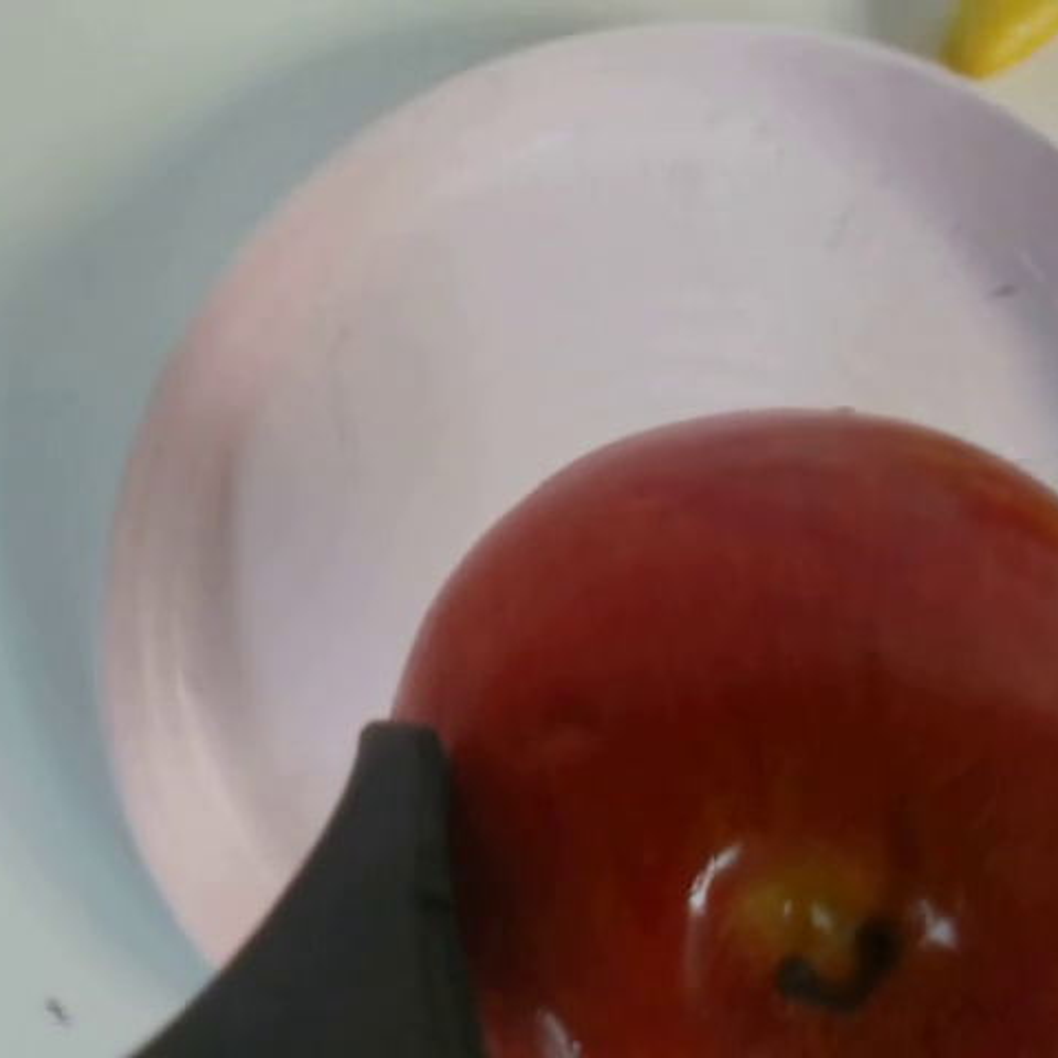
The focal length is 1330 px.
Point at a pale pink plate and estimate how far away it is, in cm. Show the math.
Location: (618, 232)
Edge pixels: (104, 650), (1029, 131)
Apparent size = sqrt((1029 - 104)^2 + (650 - 131)^2) = 1061 px
Real size: about 16.3 cm
Distance = focal length * real size / apparent size = 1330 * 16.3 / 1061 = 20.4 cm
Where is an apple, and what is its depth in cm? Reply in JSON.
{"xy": [741, 684], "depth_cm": 9.4}
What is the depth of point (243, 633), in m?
0.228
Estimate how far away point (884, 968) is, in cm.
9.0
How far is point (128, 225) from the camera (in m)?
0.220
